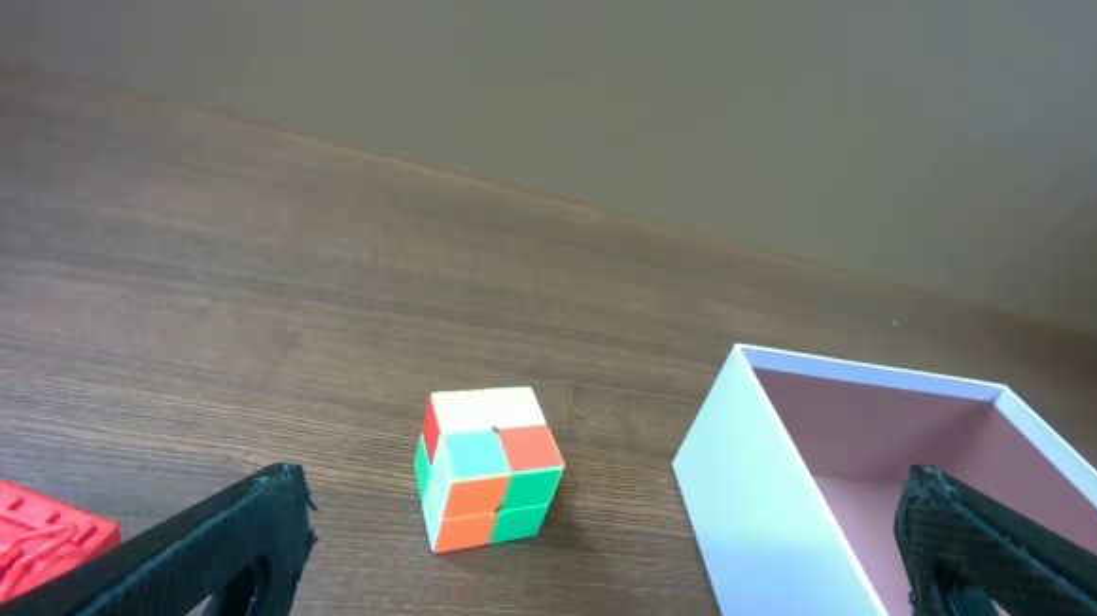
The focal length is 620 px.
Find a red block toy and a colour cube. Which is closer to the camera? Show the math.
Red block toy: pixel (52, 537), depth ≈ 16.2 cm
Colour cube: pixel (488, 462), depth ≈ 25.2 cm
Compare the depths: 16.2 < 25.2
Closer to the camera: red block toy
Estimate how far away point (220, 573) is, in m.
0.074
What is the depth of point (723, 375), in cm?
31.2
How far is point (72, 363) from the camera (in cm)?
28.6
